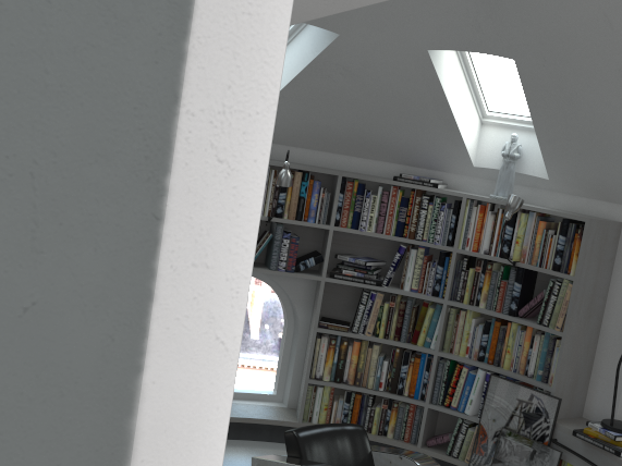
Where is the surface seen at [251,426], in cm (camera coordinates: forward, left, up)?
(707, 44, -142)

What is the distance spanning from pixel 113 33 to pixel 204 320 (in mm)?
444

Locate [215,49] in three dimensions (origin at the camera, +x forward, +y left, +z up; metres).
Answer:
(1.41, 0.14, 0.26)

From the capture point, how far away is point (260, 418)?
709 cm

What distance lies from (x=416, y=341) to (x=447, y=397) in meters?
0.46

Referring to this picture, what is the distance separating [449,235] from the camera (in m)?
6.87

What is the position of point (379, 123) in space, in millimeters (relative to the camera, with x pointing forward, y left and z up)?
(6811, -484, 767)

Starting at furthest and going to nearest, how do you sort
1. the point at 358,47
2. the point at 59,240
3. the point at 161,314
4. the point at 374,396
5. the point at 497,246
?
the point at 374,396 > the point at 497,246 > the point at 358,47 > the point at 161,314 > the point at 59,240

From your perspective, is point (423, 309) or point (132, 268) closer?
point (132, 268)

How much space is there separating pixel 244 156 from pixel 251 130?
0.13ft

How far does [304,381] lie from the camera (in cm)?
713

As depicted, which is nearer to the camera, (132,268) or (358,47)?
(132,268)

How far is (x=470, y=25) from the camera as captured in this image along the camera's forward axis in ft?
18.5

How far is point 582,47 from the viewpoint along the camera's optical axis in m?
5.13

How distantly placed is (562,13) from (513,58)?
0.71 m

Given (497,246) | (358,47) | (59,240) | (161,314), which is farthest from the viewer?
(497,246)

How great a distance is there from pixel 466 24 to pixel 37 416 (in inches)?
185

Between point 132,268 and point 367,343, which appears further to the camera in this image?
point 367,343

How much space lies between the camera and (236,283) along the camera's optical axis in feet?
4.93

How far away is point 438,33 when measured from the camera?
19.1ft

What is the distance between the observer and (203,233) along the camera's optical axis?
1.46 metres

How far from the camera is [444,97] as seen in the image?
20.8 feet

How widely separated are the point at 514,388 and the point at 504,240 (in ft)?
3.35
